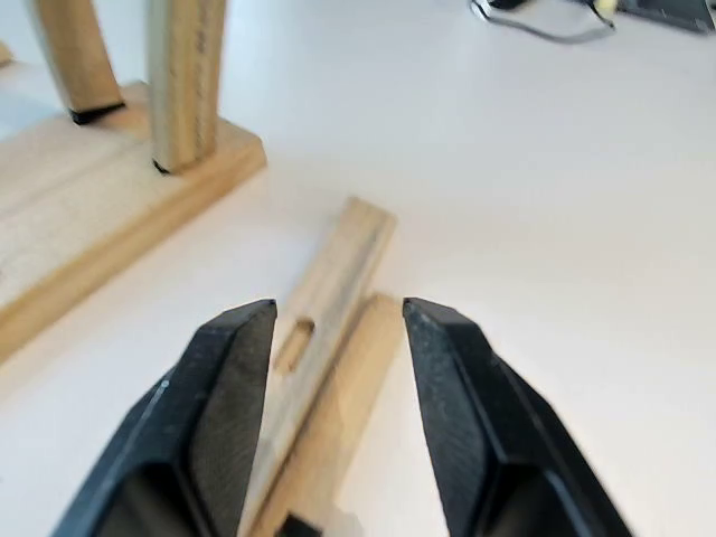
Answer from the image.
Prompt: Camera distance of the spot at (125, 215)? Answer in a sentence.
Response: It's 18.0 cm away.

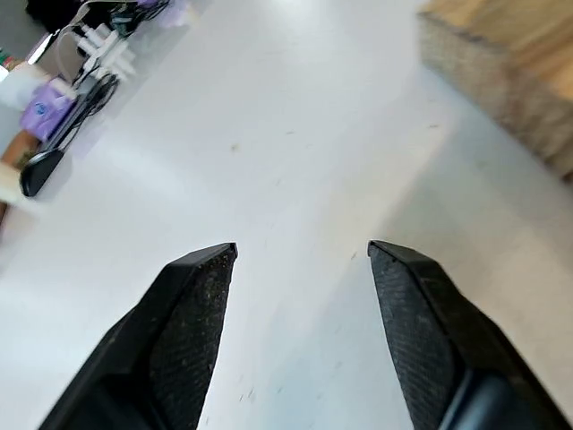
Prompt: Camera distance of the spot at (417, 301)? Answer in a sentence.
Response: It's 6.5 cm away.

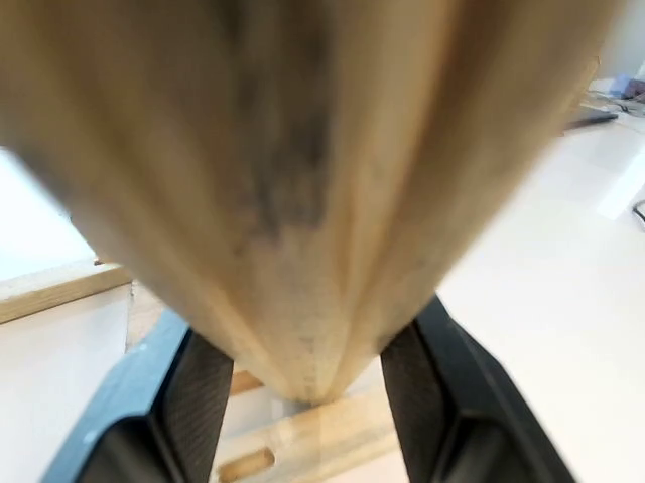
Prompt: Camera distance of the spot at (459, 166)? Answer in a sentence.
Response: It's 4.2 cm away.

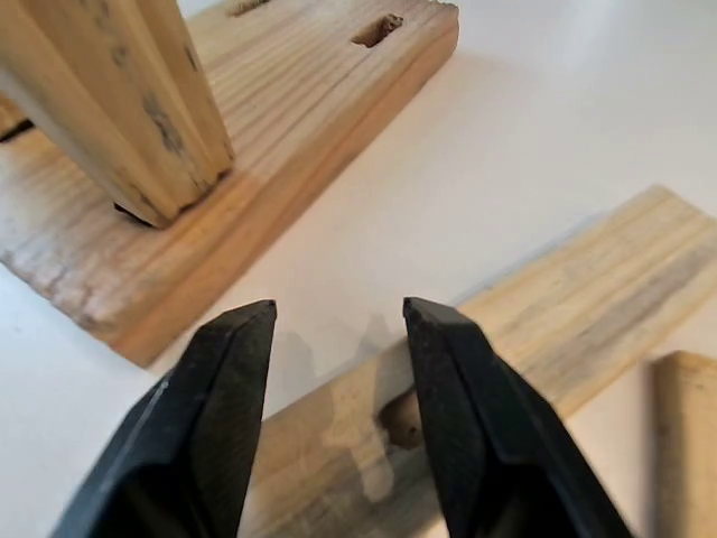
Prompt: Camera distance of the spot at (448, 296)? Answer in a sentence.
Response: It's 13.7 cm away.

